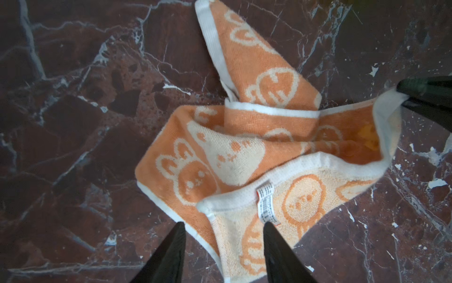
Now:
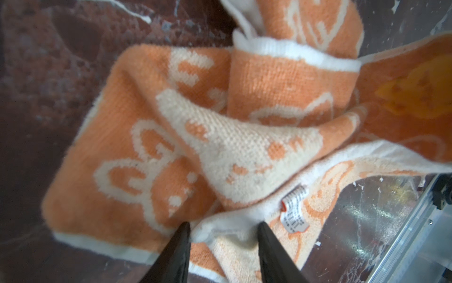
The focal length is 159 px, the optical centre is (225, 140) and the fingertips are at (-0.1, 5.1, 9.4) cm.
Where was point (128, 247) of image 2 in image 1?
[163, 202]
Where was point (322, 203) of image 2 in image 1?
[300, 215]
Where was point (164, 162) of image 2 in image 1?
[187, 161]
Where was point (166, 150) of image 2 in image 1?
[188, 155]
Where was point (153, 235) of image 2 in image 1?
[176, 201]
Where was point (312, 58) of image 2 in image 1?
[263, 110]
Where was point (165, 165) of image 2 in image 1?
[187, 163]
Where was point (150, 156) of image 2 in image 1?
[180, 156]
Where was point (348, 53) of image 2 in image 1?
[306, 106]
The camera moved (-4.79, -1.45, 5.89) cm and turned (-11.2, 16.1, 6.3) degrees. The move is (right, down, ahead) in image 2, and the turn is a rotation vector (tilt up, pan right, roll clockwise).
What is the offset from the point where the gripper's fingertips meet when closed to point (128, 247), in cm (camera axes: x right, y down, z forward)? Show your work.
Same point in image 1: (163, 202)
Lens distortion: small
Corrected for the turn = (163, 202) rotated by (11.2, -16.1, -6.3) degrees = (117, 184)
Parallax in y = 184 − 247 = -63 px
Pixels from centre = 184 − 140 = 44 px
Depth = (focal length × move down − pixels from centre × move ahead) / parallax = (159 × (-1.45) − 44 × 5.89) / (-63) = (-230.55 − 259.16) / (-63) = -489.71 / (-63) = 7.8 cm
Right of the camera ≈ -4.8 cm
Down from the camera ≈ 4.9 cm
Offset = (right, down, depth) − fingertips = (-4.8, 4.9, 7.8) − (-0.1, 5.1, 9.4) = (-4.7, -0.2, -1.6) cm
Would the fingertips close on that exact spot? maybe
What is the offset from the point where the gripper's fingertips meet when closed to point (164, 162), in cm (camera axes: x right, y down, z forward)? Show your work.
Same point in image 1: (187, 161)
Lens distortion: small
Corrected for the turn = (187, 161) rotated by (11.2, -16.1, -6.3) degrees = (137, 137)
Parallax in x = 137 − 164 = -27 px
Pixels from centre = 137 − 225 = -88 px
Depth = (focal length × move right − pixels from centre × move ahead) / parallax = (159 × (-4.79) − (-88) × 5.89) / (-27) = (-761.61 − (-518.32)) / (-27) = -243.29 / (-27) = 9.0 cm
Right of the camera ≈ -3.4 cm
Down from the camera ≈ 1.1 cm
Offset = (right, down, depth) − fingertips = (-3.4, 1.1, 9.0) − (-0.1, 5.1, 9.4) = (-3.3, -4.0, -0.4) cm
Would the fingertips close on that exact spot? no
